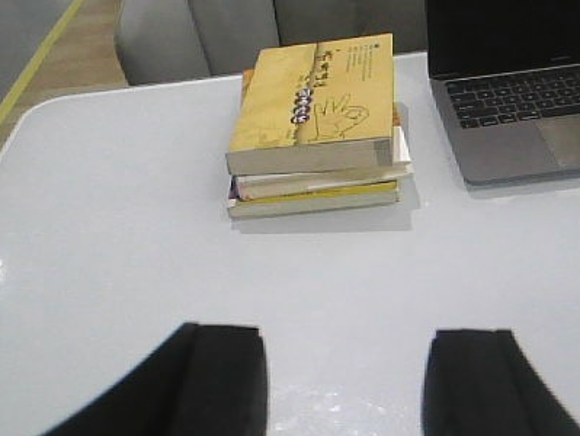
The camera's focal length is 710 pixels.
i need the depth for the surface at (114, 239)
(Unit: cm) 64.8 cm
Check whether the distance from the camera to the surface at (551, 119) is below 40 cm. No
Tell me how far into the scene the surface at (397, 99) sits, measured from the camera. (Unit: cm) 78.2 cm
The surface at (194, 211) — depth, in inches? 26.2 in
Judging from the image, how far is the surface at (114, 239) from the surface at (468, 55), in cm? 42.3 cm
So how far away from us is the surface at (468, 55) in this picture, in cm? 77.4 cm
